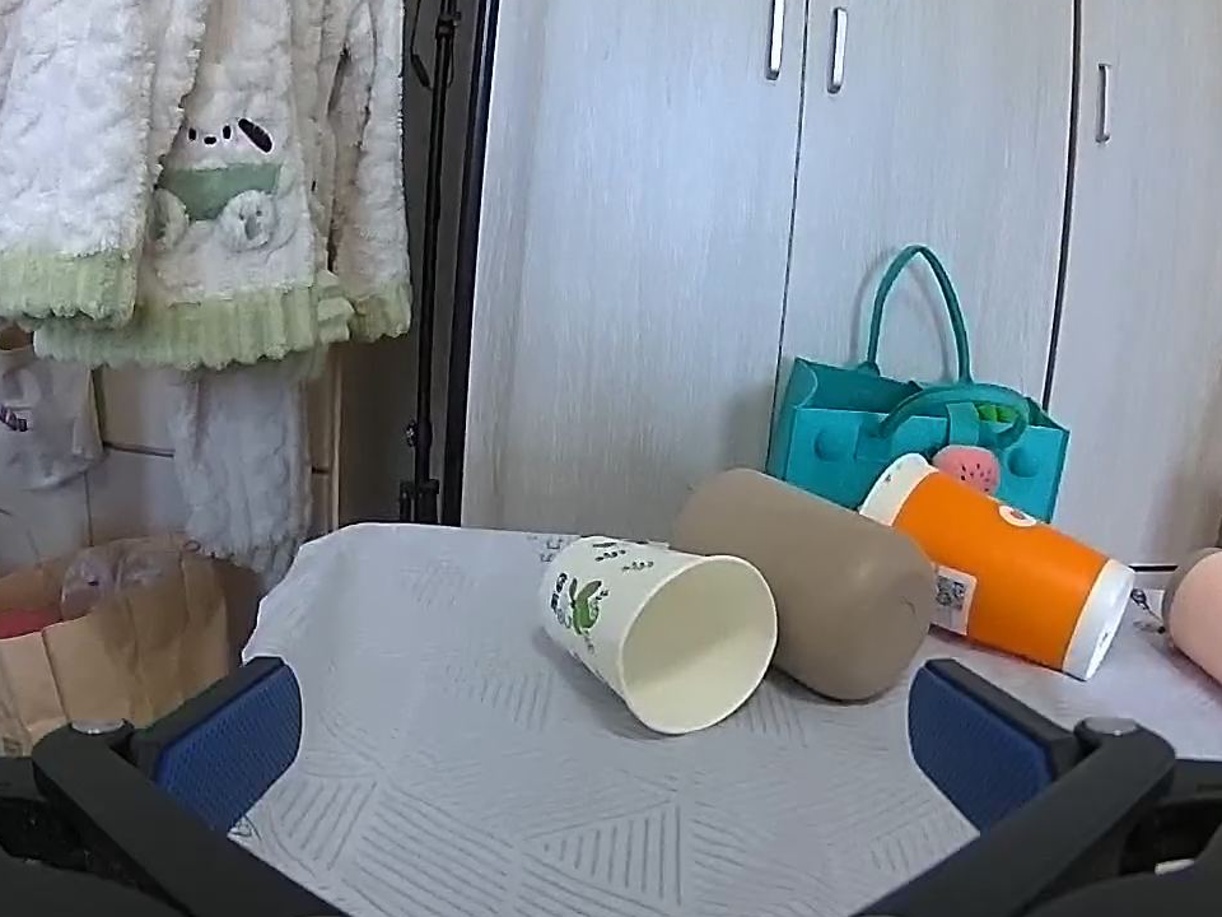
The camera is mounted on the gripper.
- Let me know whether the white cup at pixel (679, 633) exceeds 0.09m in width. (yes/no)
- no
- How far is the brown paper bag at pixel (148, 650) from where the picture was taken?
- 0.905m
- wondering how long the white cup at pixel (679, 633) is
- 0.091m
